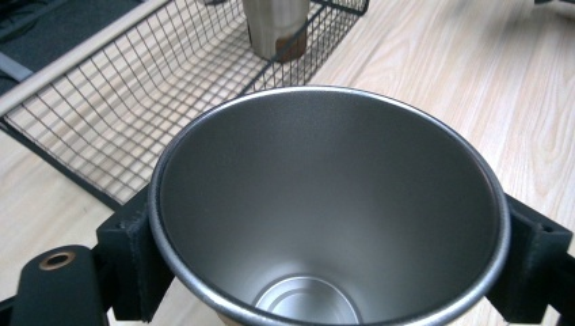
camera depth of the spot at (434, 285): 0.082 m
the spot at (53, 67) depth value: 0.361 m
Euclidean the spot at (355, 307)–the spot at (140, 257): 0.091 m
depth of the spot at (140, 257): 0.065 m
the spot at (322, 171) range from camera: 0.111 m
